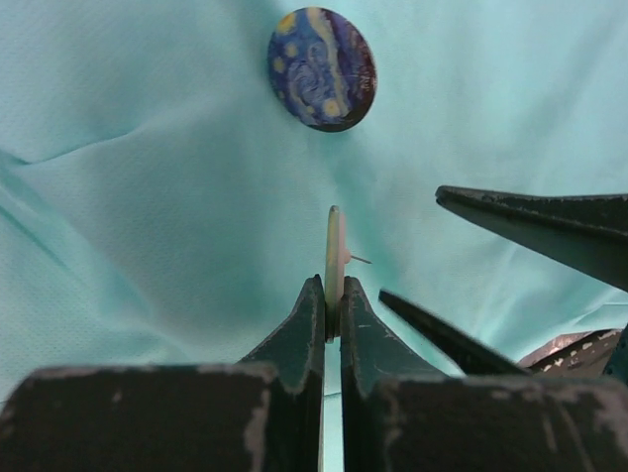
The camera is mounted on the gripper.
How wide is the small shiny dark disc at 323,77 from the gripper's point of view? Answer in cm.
4.4 cm
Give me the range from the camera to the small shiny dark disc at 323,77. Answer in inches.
6.1 in
